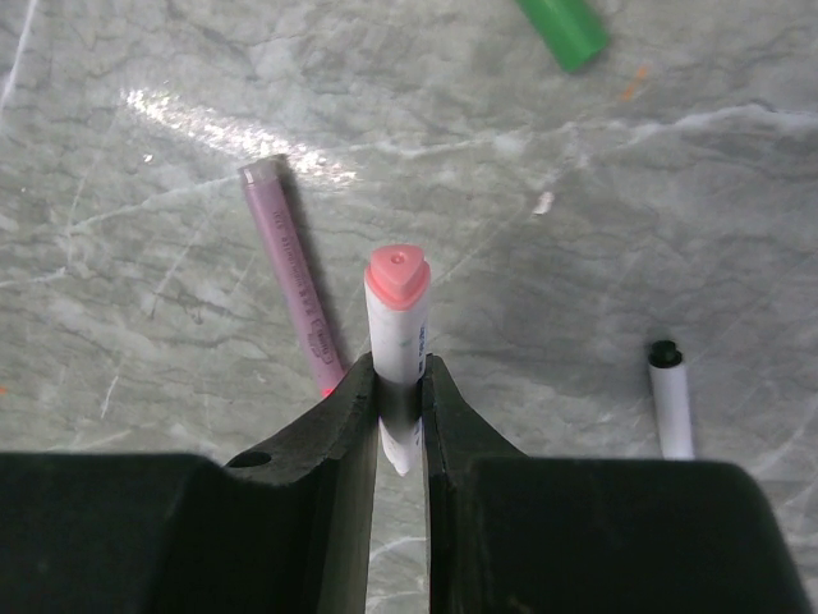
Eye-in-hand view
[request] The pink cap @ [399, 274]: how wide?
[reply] 1.4 cm.
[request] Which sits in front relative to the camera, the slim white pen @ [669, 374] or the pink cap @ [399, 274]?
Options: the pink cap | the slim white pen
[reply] the pink cap
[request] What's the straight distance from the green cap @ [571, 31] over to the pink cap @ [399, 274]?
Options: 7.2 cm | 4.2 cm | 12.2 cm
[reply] 7.2 cm
